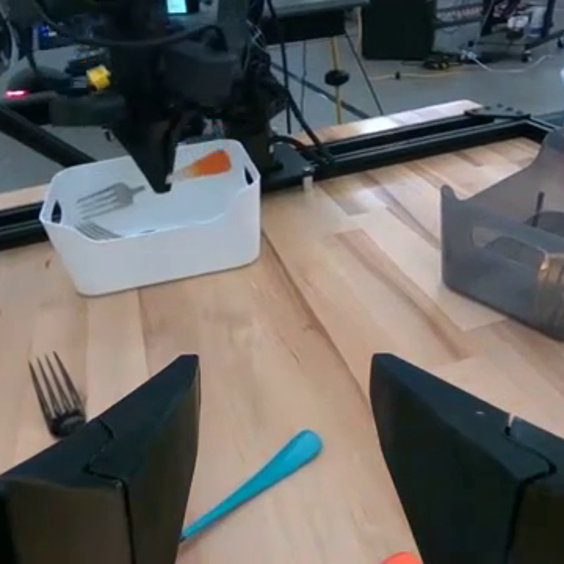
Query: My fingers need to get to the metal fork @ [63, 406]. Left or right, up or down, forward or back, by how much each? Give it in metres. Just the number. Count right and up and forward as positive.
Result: [-0.137, -0.147, +0.204]
